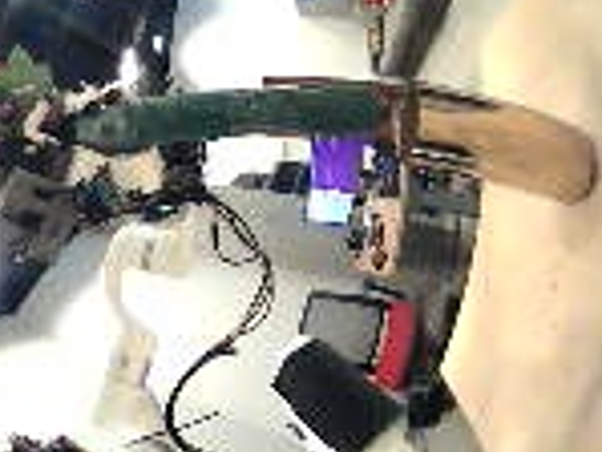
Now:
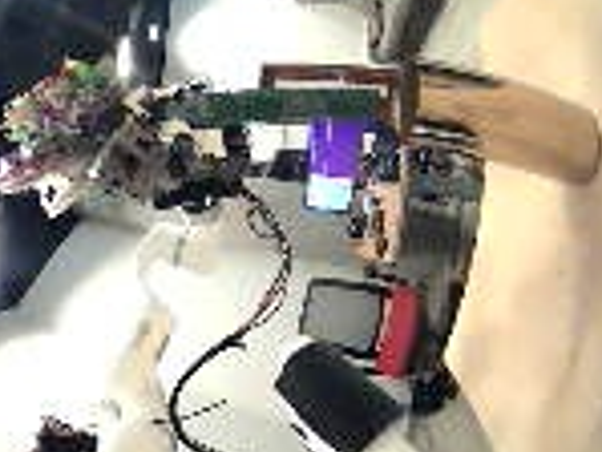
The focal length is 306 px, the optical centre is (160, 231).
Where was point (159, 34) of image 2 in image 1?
[163, 45]
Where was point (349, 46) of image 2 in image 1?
[351, 60]
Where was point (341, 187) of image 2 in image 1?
[341, 201]
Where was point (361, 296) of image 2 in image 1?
[359, 308]
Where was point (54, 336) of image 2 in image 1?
[53, 343]
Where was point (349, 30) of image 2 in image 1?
[351, 45]
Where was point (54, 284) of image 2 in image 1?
[53, 290]
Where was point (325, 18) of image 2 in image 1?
[327, 32]
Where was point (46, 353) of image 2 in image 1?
[45, 358]
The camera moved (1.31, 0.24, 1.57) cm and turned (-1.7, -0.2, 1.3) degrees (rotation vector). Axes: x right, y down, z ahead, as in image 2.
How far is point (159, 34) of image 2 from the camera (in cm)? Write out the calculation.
In image 1: (163, 45)
Lens distortion: too large to triangulate
Depth ≈ 428.0 cm
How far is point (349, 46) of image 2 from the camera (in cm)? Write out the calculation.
In image 1: (351, 60)
Lens distortion: too large to triangulate
Depth ≈ 316.5 cm
